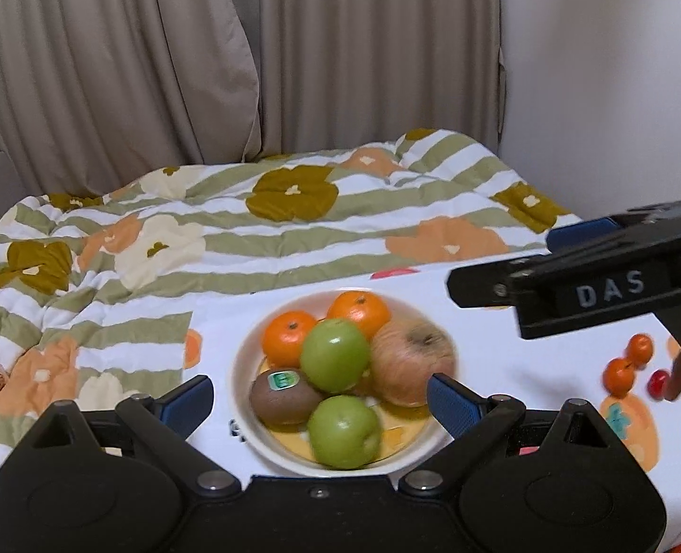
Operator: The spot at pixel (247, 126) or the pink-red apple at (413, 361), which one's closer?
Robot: Pretty sure it's the pink-red apple at (413, 361).
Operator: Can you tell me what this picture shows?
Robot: A black gripper is in front of a bowl of mixed fruit on a printed white cloth, with a bed cover and a wall behind.
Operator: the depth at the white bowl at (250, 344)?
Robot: Around 0.309 metres.
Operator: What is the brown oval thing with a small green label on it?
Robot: A kiwi fruit
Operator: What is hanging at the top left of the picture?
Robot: It is a grey-brown curtain.
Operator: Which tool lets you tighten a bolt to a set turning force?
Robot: A torque wrench
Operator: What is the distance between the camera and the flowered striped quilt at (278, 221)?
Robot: Estimated at 0.899 metres.
